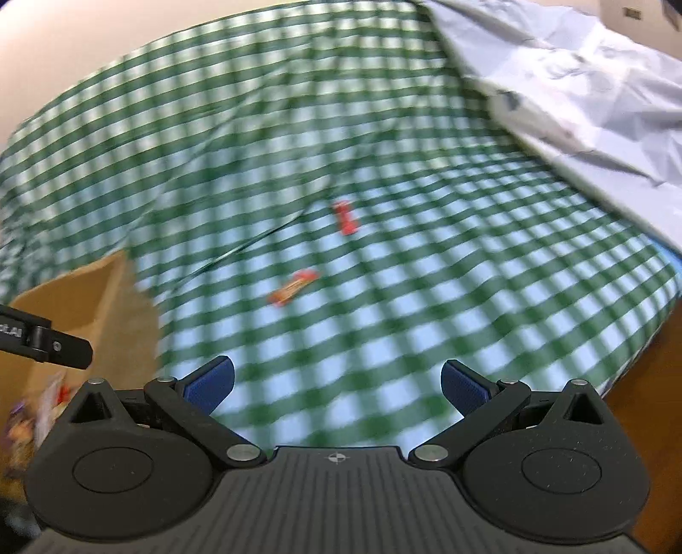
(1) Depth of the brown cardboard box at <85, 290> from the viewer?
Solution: 37.5cm
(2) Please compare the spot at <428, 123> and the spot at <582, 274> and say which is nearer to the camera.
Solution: The spot at <582, 274>
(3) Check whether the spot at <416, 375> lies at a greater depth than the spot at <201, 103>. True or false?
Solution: False
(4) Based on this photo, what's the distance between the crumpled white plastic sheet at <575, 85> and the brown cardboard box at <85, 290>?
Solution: 114.3cm
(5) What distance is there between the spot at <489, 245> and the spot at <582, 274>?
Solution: 16.0cm
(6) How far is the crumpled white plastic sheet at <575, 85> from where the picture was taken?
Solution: 53.2cm
